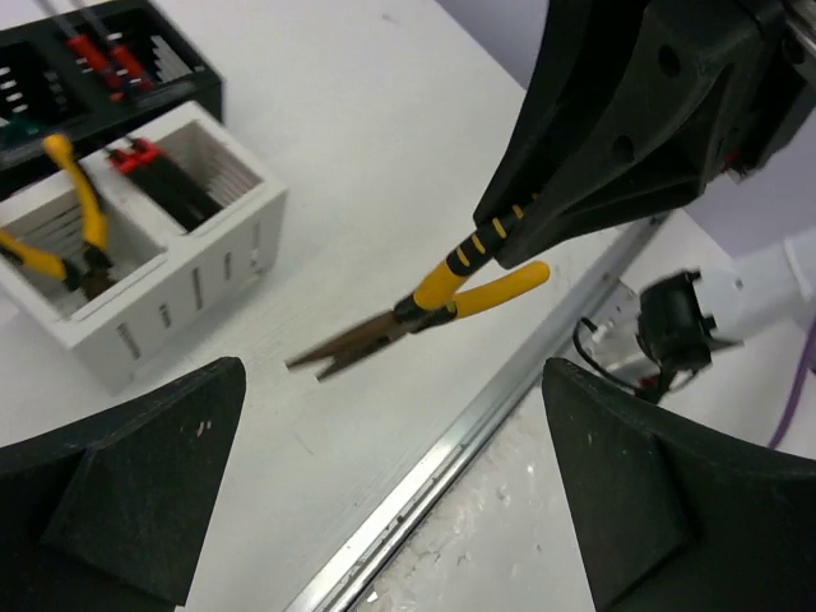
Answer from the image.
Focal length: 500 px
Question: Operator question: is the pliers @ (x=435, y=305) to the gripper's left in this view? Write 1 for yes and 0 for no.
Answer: 0

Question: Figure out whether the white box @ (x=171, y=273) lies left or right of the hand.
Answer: From what I can see, left.

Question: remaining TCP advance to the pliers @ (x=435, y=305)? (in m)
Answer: Estimated 0.065 m.

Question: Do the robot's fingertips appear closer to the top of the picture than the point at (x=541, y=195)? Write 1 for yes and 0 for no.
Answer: 0.

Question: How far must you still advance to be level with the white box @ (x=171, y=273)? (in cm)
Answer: Around 15.1 cm forward.

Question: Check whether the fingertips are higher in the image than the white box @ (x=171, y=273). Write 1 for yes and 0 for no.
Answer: 0.

